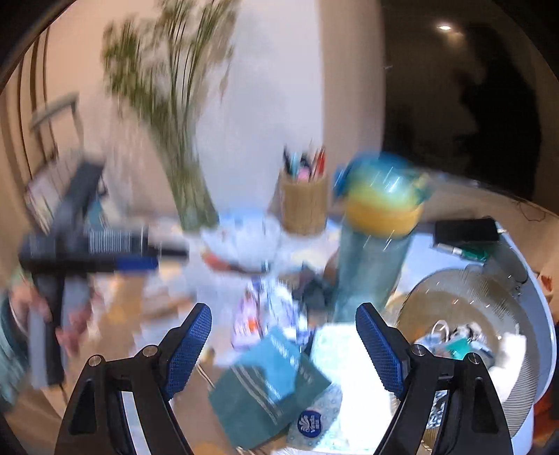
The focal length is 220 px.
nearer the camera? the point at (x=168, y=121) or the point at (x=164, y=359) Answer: The point at (x=164, y=359).
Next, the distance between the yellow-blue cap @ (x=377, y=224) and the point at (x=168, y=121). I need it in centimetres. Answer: About 39 cm.
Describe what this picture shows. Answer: A black two-jawed gripper is over a cluttered table with cloths, a clear container with a yellow and blue top, a cup of pens, a vase of tall green stems and a round mesh basket, while someone at the left holds a blurry dark device.
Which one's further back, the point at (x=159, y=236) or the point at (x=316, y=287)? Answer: The point at (x=159, y=236).
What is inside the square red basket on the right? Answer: The basket on the right is round and grey rather than square and red, and it holds a few small items, including something white and something green.
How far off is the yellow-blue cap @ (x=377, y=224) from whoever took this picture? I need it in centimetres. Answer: About 14 cm.
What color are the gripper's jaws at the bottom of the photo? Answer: Black
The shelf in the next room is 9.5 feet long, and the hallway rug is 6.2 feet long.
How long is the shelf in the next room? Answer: 9.5 feet
